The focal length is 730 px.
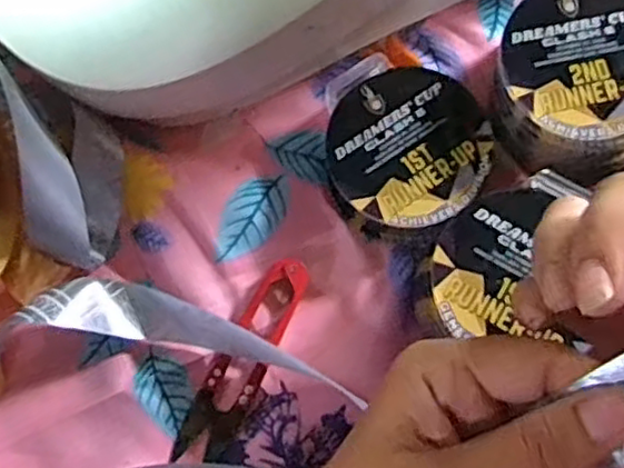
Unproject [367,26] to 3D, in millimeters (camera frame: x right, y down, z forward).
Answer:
(27, -102, 362)

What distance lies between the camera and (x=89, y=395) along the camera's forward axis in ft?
1.09

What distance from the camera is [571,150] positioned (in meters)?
0.32

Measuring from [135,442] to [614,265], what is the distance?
0.23 m

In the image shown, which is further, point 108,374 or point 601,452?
point 108,374

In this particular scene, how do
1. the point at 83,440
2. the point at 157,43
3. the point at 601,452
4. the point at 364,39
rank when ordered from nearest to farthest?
the point at 601,452, the point at 157,43, the point at 83,440, the point at 364,39

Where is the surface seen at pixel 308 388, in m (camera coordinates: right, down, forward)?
(-0.001, 0.069, 0.327)

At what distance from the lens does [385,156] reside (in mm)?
333

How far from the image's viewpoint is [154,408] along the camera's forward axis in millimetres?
326

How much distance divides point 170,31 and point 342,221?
0.12 m

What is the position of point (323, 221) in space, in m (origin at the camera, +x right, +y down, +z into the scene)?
(0.005, -0.006, 0.349)

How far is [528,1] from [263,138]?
0.14 m

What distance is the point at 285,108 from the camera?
36.4 centimetres

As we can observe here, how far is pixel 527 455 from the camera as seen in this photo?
19.0 cm

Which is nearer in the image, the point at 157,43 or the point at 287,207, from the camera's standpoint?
the point at 157,43

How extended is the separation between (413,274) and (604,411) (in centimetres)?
15.7

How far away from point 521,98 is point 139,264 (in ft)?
0.62

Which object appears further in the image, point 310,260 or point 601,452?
point 310,260

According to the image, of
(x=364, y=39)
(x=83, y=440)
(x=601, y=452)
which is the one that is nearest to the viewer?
(x=601, y=452)

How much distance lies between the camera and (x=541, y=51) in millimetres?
322

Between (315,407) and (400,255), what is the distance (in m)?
0.08

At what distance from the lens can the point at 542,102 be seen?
1.039ft

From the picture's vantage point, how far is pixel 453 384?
218 mm
